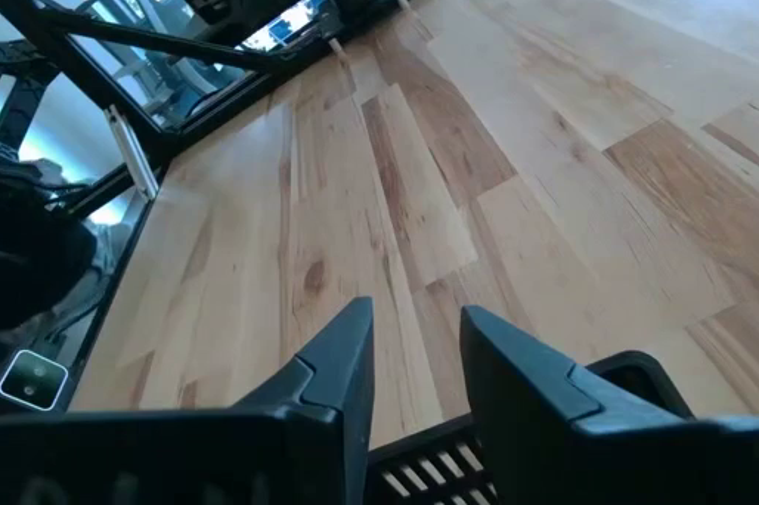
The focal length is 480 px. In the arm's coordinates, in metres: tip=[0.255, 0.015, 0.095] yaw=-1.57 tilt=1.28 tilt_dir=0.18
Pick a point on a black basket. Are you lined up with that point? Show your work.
Black basket: at (426, 468)
Where the gripper would land, going straight down: (569, 494)
Gap right in the image ≈ -0.034 m
Gap up in the image ≈ 0.000 m
Image right, in the arm's axes = (cos(yaw), sin(yaw)) = (cos(-1.57), sin(-1.57)) = (0.001, -1.000)
Image up, in the arm's axes = (-sin(yaw), cos(yaw)) = (1.000, 0.001)
Move = gap right * image right + gap up * image up = -0.034 * (0.001, -1.000) + 0.000 * (1.000, 0.001) = (0.000, 0.034) m
Target = tip + move = (0.255, 0.015) + (0.000, 0.034) = (0.255, 0.049) m
Distance to move = sqrt(0.000^2 + 0.034^2) = 0.034 m
Lined up (within 0.02 m)? 0.034 >= 0.02, so no
